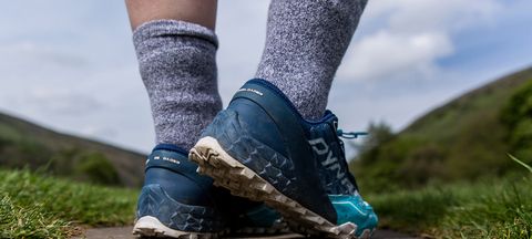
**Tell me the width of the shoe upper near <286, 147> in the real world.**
9.4cm

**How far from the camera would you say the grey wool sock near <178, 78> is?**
99.9cm

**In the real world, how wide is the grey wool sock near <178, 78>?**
8.1cm

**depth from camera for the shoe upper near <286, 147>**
90.3cm

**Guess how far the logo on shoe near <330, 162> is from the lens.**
95.3cm

